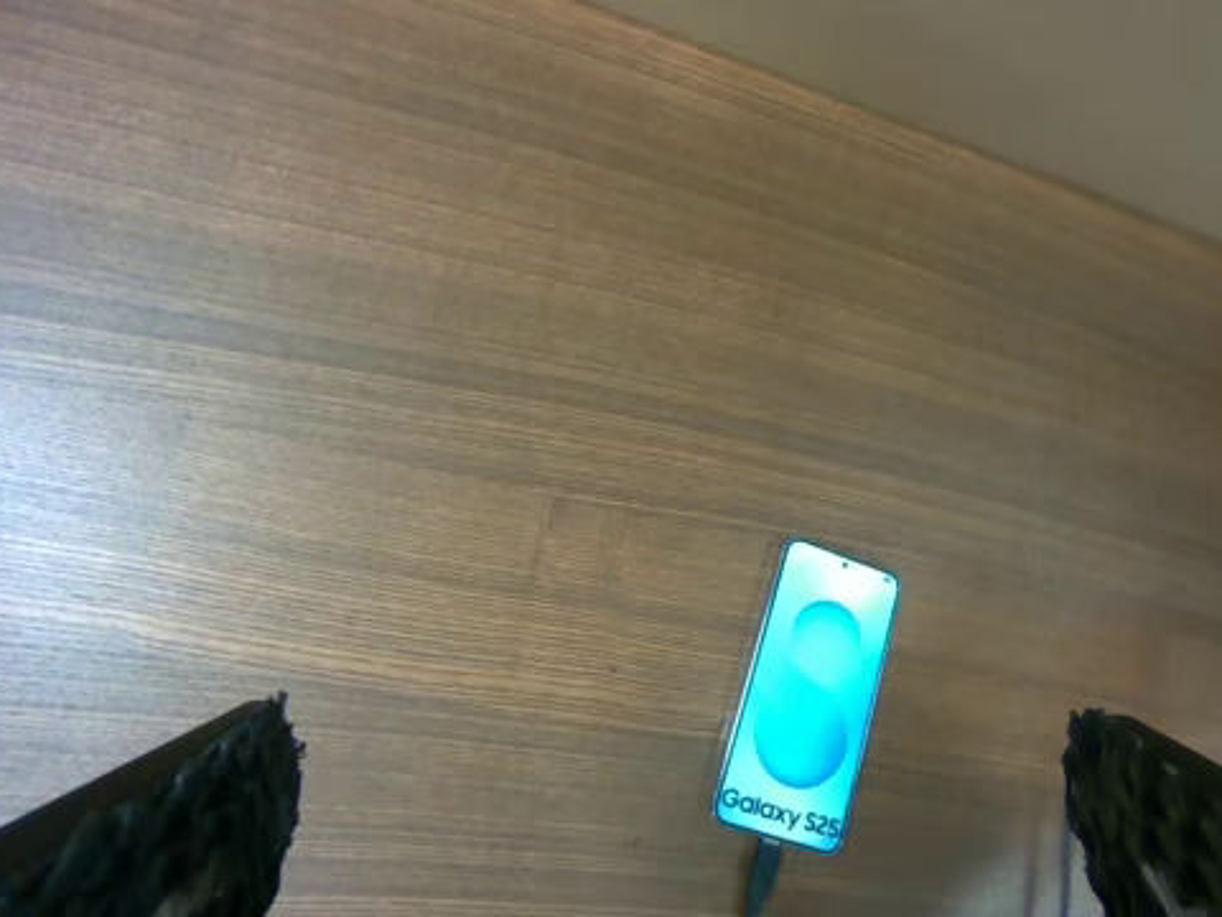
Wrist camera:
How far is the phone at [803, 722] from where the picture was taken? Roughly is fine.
It's about 42 cm away.
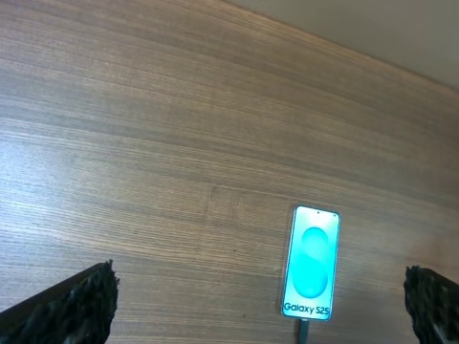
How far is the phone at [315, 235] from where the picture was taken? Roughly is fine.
It's about 43 cm away.
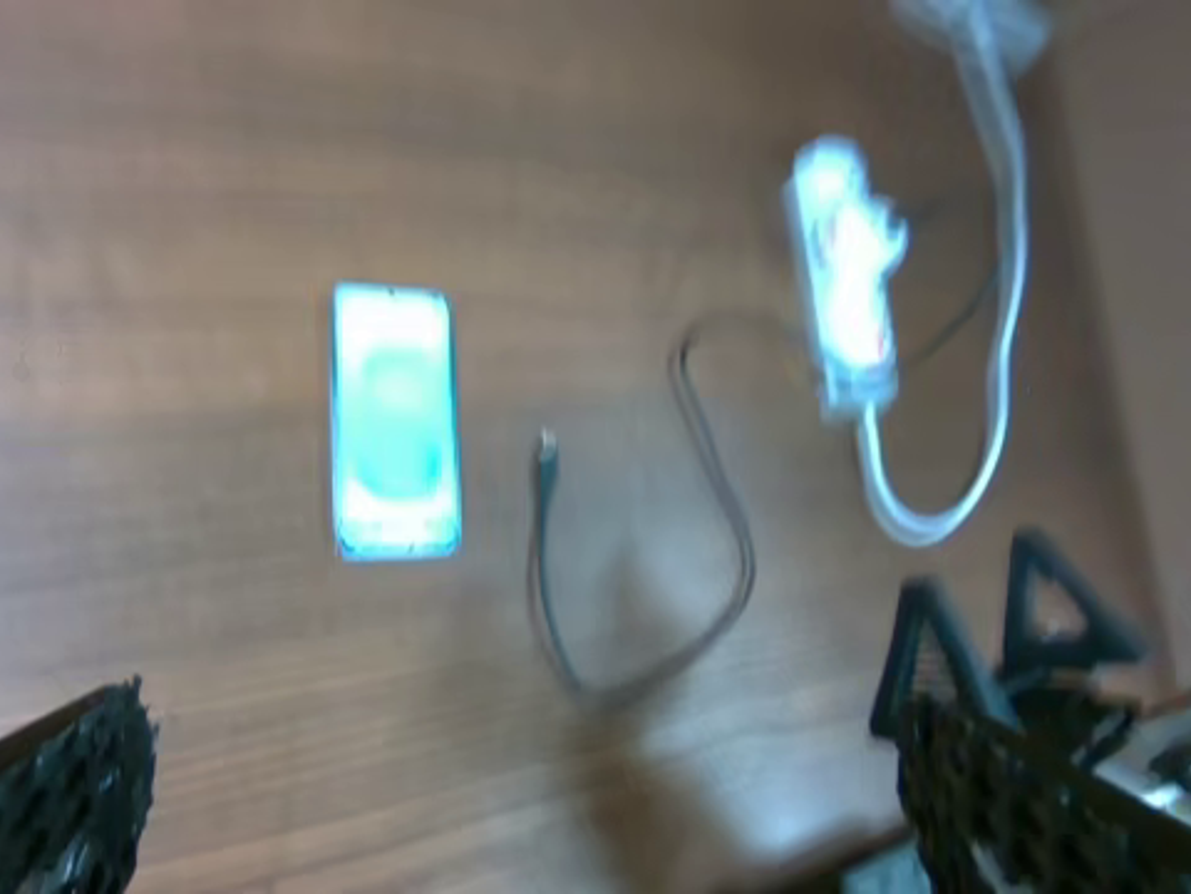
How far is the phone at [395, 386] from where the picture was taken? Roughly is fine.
It's about 46 cm away.
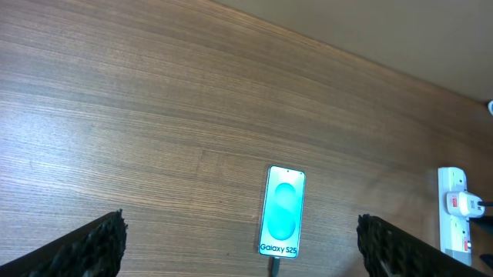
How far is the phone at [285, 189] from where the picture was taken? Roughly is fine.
It's about 43 cm away.
